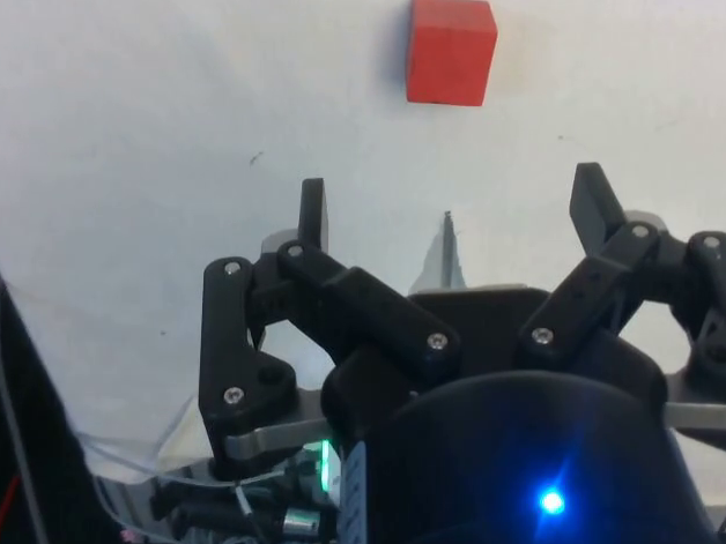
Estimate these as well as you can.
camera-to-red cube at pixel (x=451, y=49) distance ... 16.7 in
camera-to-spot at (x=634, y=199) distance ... 21.7 in
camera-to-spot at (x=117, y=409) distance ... 28.6 in
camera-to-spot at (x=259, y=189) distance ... 21.7 in
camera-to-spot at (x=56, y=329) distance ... 25.7 in
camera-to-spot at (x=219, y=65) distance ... 19.1 in
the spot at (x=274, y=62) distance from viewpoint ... 19.1 in
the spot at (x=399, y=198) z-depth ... 21.8 in
